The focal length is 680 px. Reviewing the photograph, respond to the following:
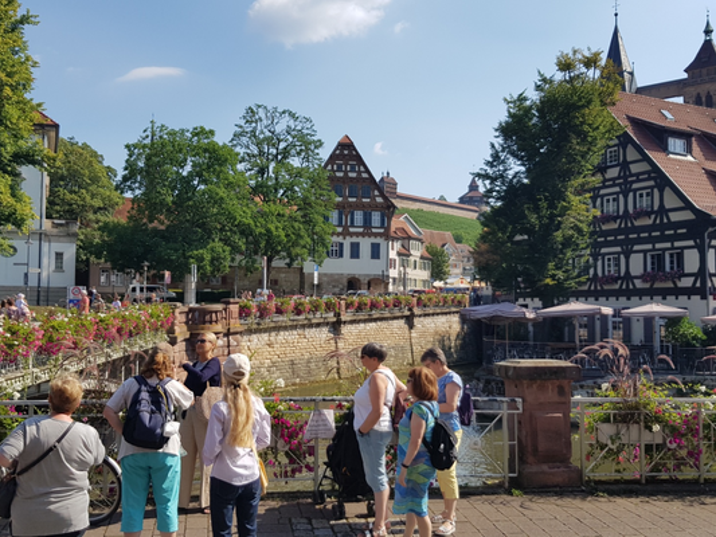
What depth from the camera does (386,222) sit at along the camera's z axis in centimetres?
5430

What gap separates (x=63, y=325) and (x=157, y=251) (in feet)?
79.2

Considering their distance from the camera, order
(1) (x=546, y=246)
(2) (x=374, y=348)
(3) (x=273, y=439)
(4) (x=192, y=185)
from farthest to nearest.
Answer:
1. (4) (x=192, y=185)
2. (1) (x=546, y=246)
3. (3) (x=273, y=439)
4. (2) (x=374, y=348)

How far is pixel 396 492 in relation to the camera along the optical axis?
5.31 metres

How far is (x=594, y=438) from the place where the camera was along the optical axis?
7.31 meters

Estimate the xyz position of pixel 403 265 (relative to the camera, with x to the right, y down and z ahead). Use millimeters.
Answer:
(4308, -317, 63843)

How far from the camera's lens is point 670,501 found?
678cm

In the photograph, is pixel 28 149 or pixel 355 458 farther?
pixel 28 149

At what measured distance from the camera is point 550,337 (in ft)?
108

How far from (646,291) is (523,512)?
2773 centimetres

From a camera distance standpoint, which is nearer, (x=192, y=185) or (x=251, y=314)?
(x=251, y=314)

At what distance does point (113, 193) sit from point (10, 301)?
106 feet

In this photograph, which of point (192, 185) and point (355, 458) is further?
point (192, 185)

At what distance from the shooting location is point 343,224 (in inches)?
2135

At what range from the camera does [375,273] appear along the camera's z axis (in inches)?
2148

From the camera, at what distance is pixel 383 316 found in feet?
124

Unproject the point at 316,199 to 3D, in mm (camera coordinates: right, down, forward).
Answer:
(-2812, -4678, 45868)

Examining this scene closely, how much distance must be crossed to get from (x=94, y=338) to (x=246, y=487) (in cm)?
1285

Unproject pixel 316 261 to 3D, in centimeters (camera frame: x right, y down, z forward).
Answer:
(-279, -50, 4556)

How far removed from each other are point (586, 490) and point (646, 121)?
30074 mm

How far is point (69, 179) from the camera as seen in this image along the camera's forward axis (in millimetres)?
50705

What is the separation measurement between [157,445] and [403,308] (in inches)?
1363

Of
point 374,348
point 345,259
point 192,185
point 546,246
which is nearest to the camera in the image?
point 374,348
